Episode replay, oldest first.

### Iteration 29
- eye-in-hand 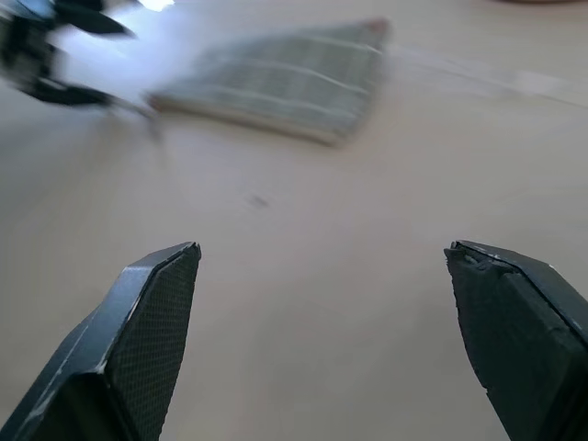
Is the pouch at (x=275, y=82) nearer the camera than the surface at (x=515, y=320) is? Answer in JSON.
{"value": false}

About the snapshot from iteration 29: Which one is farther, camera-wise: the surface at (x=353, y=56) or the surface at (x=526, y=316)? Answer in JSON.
{"value": "surface at (x=353, y=56)"}

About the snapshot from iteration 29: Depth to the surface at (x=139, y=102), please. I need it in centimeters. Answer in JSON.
{"value_cm": 38.4}


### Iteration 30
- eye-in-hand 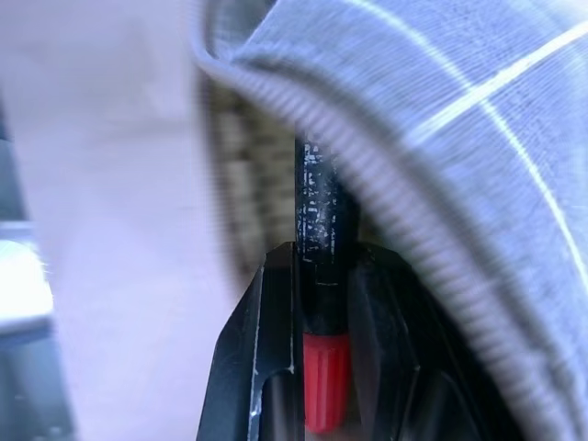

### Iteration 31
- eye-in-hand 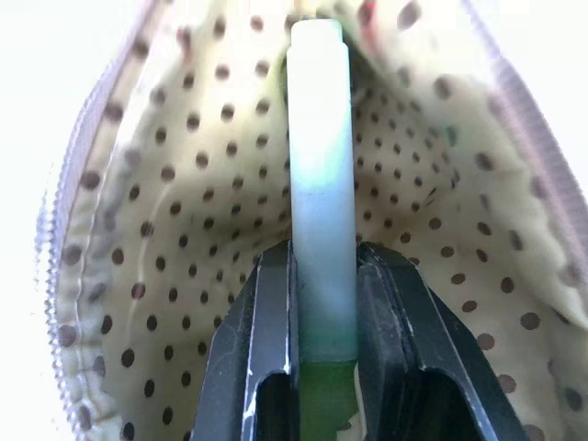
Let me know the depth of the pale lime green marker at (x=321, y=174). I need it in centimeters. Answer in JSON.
{"value_cm": 8.1}

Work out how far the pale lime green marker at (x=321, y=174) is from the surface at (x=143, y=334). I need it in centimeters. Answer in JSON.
{"value_cm": 5.6}

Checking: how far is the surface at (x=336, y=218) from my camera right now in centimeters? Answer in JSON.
{"value_cm": 8.1}

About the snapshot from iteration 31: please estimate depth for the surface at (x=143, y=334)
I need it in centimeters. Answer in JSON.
{"value_cm": 8.5}

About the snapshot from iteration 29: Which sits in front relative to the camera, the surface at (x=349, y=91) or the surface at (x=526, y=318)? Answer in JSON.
{"value": "surface at (x=526, y=318)"}

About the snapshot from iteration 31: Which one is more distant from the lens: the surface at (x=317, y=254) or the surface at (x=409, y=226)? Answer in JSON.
{"value": "surface at (x=409, y=226)"}

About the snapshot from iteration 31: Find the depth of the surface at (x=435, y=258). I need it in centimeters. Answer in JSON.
{"value_cm": 9.8}

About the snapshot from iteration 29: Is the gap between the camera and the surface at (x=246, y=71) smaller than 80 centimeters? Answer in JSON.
{"value": true}

